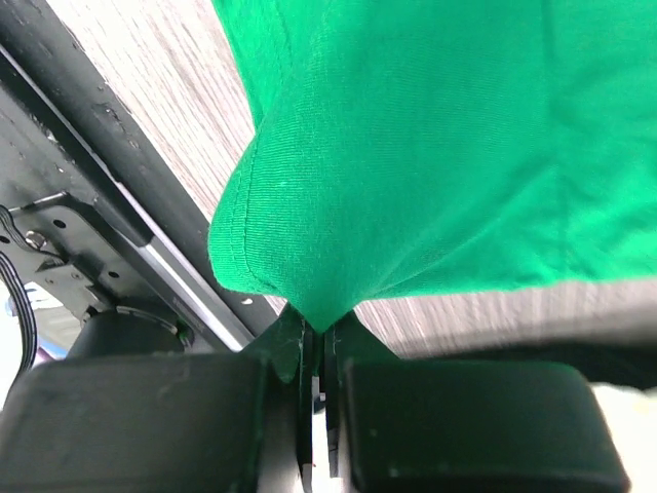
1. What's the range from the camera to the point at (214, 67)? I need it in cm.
15.0
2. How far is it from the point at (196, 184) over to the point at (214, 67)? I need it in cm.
5.9
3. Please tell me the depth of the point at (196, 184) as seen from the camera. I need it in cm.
19.0
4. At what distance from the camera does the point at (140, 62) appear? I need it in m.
0.151
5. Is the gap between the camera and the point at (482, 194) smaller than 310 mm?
yes
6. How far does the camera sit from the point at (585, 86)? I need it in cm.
14.4
